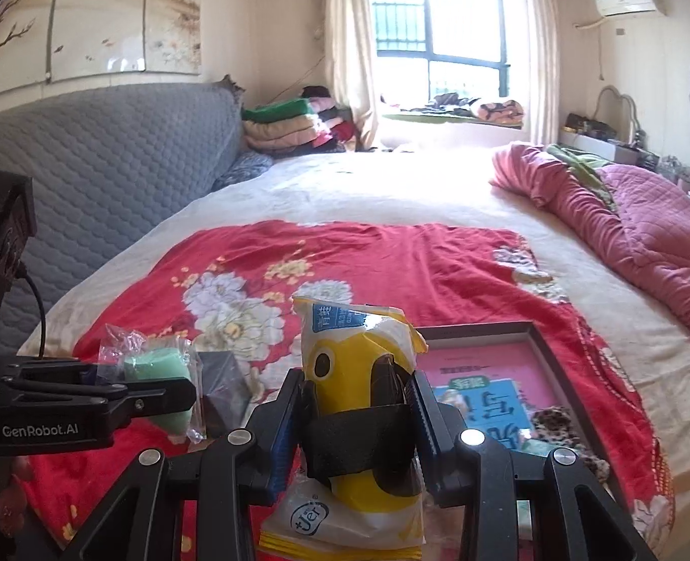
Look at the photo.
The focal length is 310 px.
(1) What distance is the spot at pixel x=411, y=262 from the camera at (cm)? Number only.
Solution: 58.9
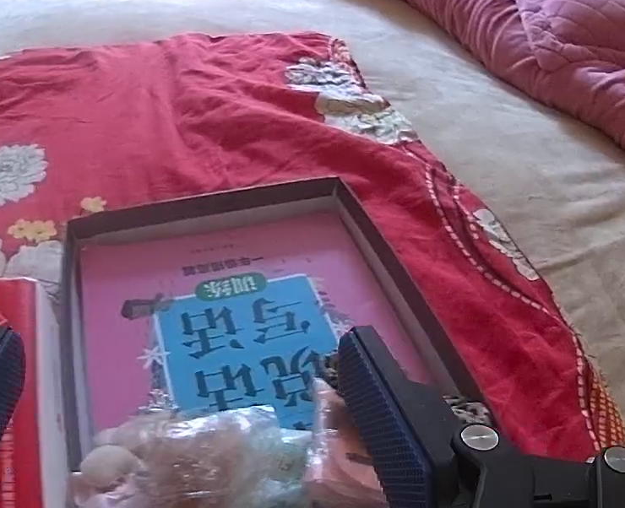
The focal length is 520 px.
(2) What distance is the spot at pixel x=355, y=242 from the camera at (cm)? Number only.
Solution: 41.2
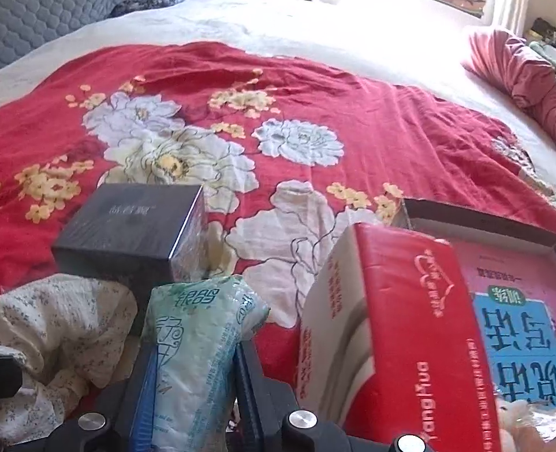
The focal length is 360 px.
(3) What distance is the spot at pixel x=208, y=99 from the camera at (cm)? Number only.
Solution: 46.5
